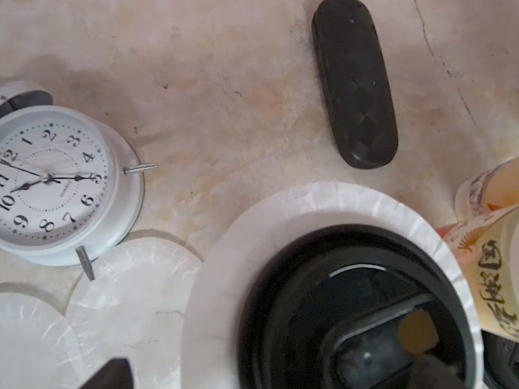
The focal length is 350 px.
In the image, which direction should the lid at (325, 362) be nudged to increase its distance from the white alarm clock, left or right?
right
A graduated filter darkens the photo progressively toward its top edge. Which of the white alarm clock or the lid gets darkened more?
the white alarm clock
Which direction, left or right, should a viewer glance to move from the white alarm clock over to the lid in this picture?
right
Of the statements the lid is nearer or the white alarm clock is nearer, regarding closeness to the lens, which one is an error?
the white alarm clock is nearer
